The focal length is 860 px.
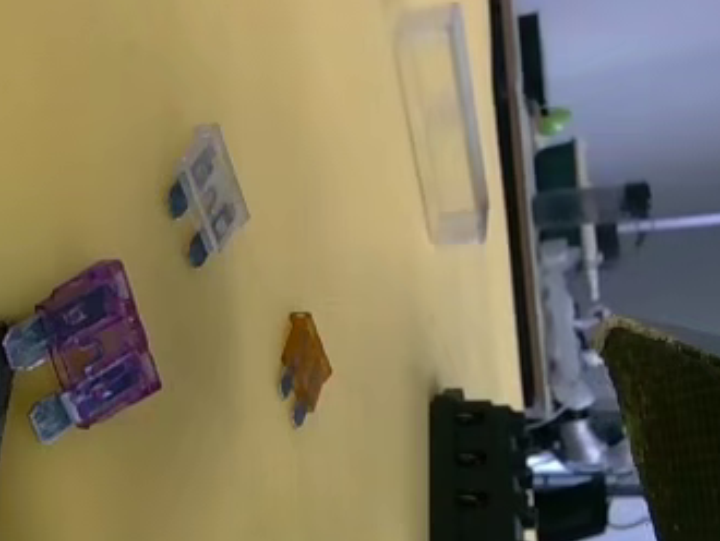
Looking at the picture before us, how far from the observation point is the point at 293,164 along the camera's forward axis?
19.5 cm

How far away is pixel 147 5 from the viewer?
0.13m

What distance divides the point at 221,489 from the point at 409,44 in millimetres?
230

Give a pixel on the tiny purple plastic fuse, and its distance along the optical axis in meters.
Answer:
(94,345), 0.098 meters

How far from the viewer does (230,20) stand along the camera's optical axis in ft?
0.55

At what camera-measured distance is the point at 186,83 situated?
144 millimetres

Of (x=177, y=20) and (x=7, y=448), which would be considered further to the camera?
(x=177, y=20)

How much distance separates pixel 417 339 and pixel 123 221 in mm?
211

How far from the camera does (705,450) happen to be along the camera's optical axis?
0.281 feet

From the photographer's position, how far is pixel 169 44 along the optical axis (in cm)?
13.9

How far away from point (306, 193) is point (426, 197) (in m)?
0.16

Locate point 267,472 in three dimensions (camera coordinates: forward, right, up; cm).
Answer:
(16.0, -1.8, -3.8)

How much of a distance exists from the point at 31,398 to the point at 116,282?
1.7 centimetres

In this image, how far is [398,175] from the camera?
1.029 ft

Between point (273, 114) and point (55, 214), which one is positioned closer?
point (55, 214)

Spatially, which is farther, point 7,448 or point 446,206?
point 446,206

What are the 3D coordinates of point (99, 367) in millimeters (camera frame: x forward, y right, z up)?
(99, -31, -11)

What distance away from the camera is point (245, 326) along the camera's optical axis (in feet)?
0.52
